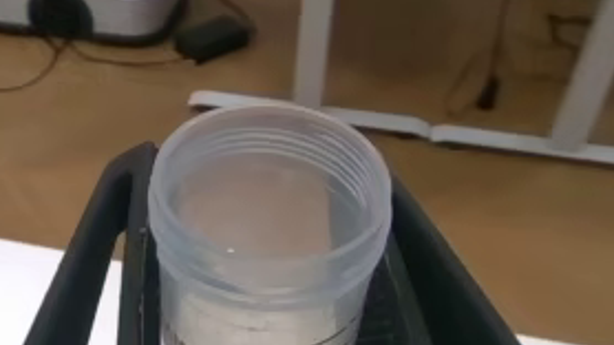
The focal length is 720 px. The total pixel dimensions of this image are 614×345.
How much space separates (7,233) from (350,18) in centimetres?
127.0

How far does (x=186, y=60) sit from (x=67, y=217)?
683 millimetres

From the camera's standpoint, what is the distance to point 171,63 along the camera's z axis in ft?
6.505

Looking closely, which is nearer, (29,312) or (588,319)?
(29,312)

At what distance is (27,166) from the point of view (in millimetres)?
1596

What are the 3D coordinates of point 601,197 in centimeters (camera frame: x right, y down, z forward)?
(63.7, 5.9, 169.2)

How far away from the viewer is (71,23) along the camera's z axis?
6.503 ft

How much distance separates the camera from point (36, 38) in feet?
6.714

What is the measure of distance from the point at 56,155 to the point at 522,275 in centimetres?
104.8

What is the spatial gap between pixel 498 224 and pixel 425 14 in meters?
0.934

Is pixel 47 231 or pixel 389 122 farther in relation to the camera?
pixel 389 122

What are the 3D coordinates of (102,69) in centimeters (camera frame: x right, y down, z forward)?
(-56.6, -28.5, 193.9)

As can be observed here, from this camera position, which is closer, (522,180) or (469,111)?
(522,180)

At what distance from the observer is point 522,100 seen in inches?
77.46

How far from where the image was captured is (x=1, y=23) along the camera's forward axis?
2.040 metres

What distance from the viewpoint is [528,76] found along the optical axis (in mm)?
2068

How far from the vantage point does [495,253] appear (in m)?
1.522

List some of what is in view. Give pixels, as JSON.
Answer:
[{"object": "open-mouthed tube", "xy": [263, 312]}]
